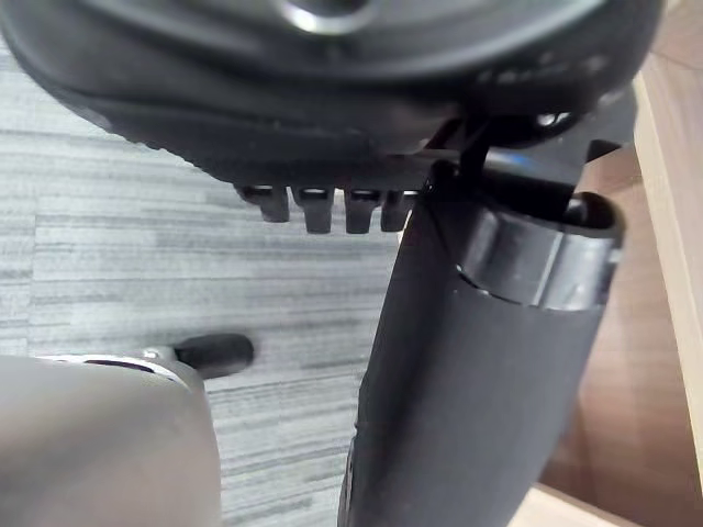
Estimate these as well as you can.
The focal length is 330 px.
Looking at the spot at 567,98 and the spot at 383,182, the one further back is the spot at 383,182.
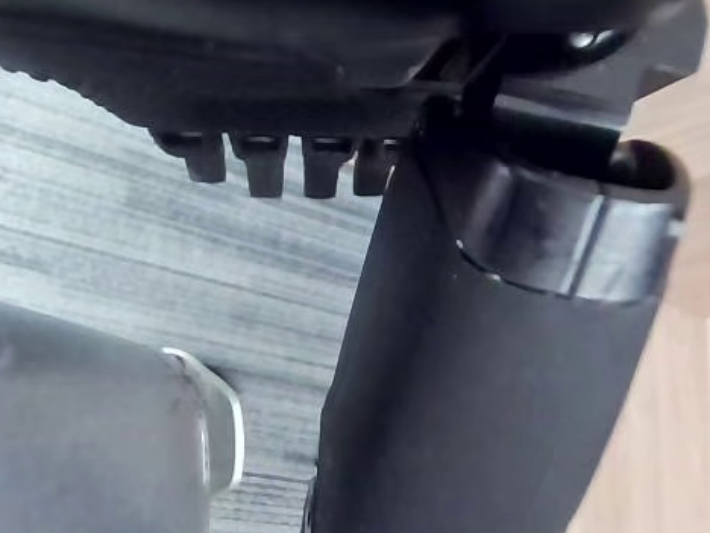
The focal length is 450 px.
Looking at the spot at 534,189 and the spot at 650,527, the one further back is the spot at 650,527.
